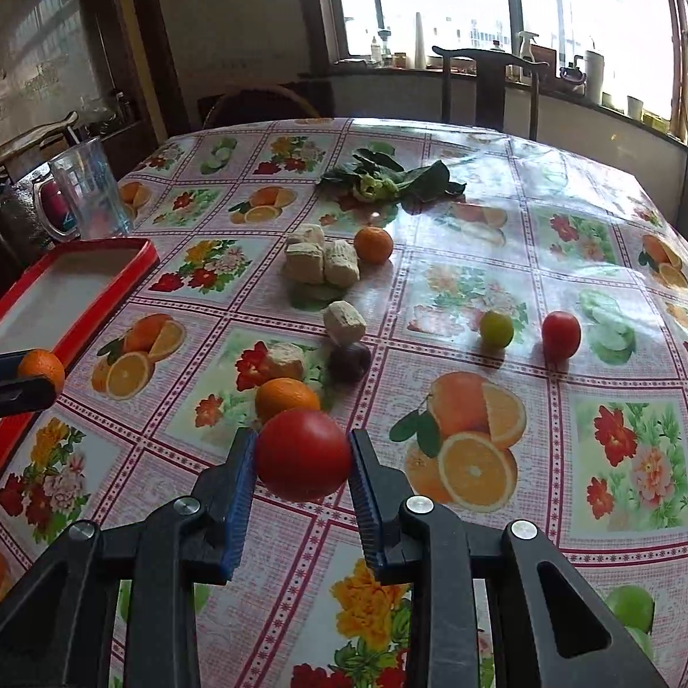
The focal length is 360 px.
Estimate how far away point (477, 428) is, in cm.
18.5
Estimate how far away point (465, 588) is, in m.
0.048
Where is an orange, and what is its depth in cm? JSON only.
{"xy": [285, 393], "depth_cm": 18.9}
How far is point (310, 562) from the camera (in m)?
0.150
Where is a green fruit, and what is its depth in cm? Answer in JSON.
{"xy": [497, 330], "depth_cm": 21.3}
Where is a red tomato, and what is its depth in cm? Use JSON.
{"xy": [301, 448], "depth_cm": 10.1}
